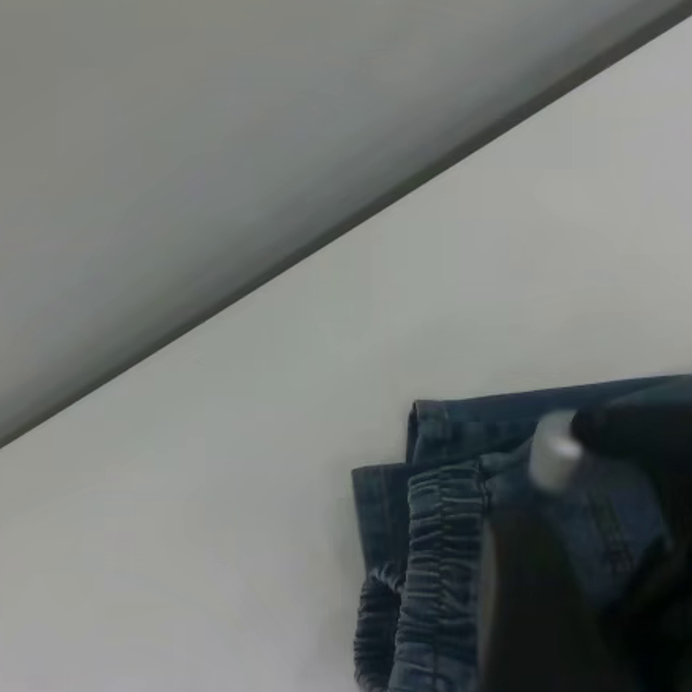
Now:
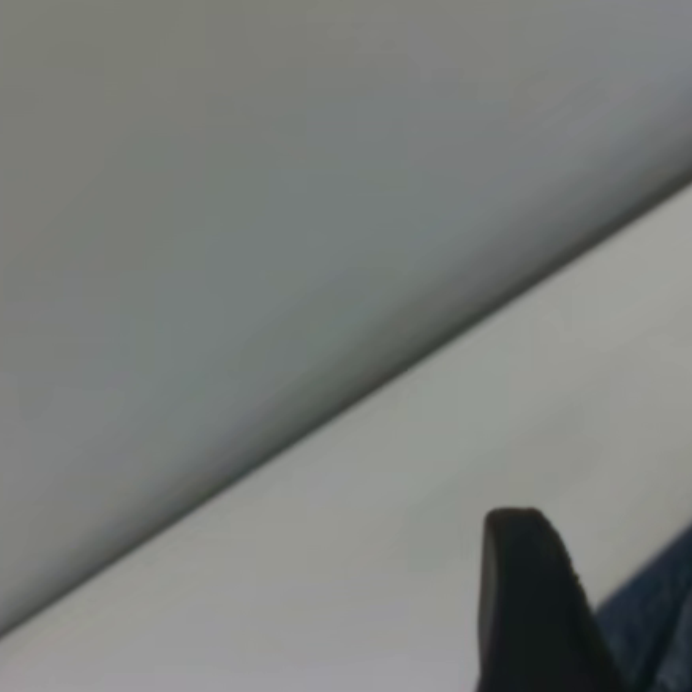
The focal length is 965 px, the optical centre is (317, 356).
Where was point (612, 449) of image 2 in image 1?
[423, 371]
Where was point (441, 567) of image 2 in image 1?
[253, 488]
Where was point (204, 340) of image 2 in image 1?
[2, 248]
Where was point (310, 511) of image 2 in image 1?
[121, 432]
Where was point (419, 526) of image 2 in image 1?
[233, 448]
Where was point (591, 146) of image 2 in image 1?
[417, 65]
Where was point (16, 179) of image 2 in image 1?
out of view
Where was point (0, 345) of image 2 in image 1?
out of view
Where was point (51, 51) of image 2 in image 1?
out of view
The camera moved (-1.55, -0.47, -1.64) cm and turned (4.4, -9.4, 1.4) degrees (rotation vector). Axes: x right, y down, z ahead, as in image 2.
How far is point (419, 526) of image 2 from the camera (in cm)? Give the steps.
In image 1: (233, 448)
Lens distortion: small
With the camera's turn undone = (233, 448) rotated by (-4.4, 9.4, -1.4) degrees = (395, 524)
Parallax in x = 395 - 419 = -24 px
Pixels from centre = 395 - 317 = 78 px
Depth = (focal length * move right - pixels from centre * move ahead) / parallax = (965 * (-1.55) - 78 * (-1.64)) / (-24) = (-1495.75 - (-127.92)) / (-24) = -1367.83 / (-24) = 57.0 cm
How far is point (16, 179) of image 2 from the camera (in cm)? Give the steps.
In image 1: out of view, so can't triangulate
Depth: about 41.4 cm
